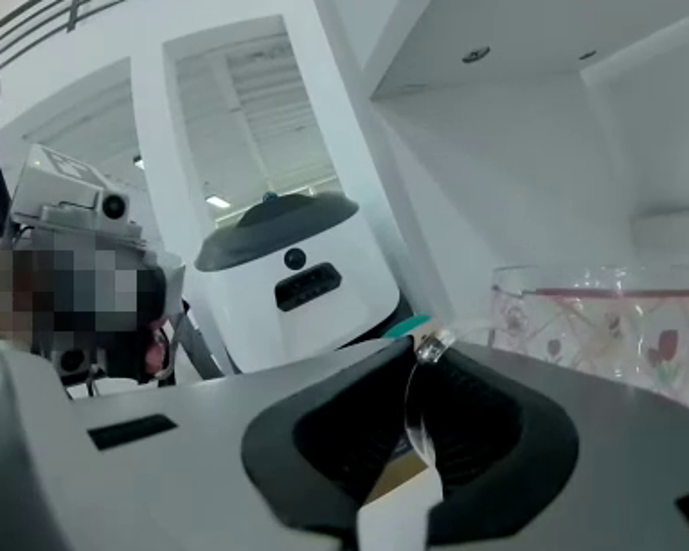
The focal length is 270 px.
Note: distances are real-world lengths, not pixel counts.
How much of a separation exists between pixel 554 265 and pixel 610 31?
16.7 cm

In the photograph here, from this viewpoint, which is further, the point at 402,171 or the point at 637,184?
the point at 637,184

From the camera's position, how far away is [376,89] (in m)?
0.110

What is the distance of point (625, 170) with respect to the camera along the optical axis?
157 mm

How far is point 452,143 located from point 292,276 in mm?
595

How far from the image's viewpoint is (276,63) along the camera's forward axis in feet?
6.124

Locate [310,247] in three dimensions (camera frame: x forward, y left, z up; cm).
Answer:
(69.8, 8.6, 6.8)

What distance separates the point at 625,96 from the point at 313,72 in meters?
1.297

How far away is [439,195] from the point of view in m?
0.130

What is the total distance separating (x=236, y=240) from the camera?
68.9 centimetres

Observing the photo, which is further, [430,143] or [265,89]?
[265,89]

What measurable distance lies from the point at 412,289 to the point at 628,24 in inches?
33.21

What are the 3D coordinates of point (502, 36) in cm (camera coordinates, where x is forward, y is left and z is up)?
(7.7, -6.6, 10.6)

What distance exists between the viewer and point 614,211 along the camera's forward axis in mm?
159

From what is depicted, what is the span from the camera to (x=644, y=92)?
0.105m

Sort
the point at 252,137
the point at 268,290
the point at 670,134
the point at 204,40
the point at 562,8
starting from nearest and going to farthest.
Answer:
the point at 562,8 < the point at 670,134 < the point at 268,290 < the point at 204,40 < the point at 252,137

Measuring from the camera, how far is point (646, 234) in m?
0.161

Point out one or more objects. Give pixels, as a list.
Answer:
- cup (601, 319)
